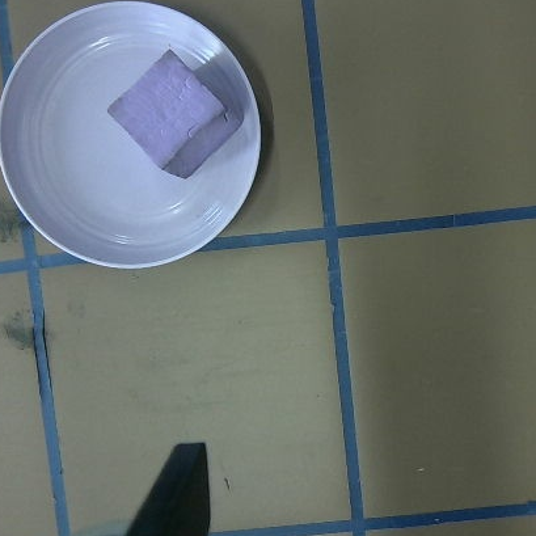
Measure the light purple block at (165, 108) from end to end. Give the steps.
Physical span ≈ 7.0 cm
Opposite edges: (138, 81), (210, 154)
Span in the image = √((210 − 138)² + (154 − 81)²) = 103 px
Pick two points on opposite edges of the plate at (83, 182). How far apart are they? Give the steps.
Physical span ≈ 19.7 cm
Opposite edges: (128, 1), (128, 266)
Span in the image = 266 − 1 = 265 px
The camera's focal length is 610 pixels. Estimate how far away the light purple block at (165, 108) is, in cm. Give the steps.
Depth = focal length × physical span / span in the image = 610 × 7.0 / 103 = 41.5 cm
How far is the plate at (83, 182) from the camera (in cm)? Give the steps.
Depth = focal length × physical span / span in the image = 610 × 19.7 / 265 = 45.3 cm
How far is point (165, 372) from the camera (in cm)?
48.4
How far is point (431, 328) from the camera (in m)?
0.480
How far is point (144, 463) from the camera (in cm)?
48.8
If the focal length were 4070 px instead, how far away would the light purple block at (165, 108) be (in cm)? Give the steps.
Depth = focal length × physical span / span in the image = 4070 × 7.0 / 103 = 276.6 cm
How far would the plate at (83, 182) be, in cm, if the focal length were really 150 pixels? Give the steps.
Depth = focal length × physical span / span in the image = 150 × 19.7 / 265 = 11.2 cm
